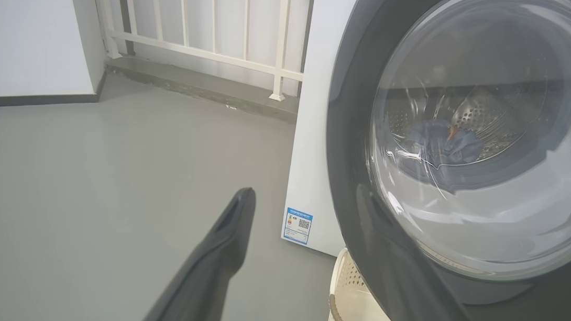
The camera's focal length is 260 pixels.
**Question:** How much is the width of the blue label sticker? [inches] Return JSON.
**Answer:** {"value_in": 2.5}

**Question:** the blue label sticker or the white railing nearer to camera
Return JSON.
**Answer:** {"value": "blue label sticker"}

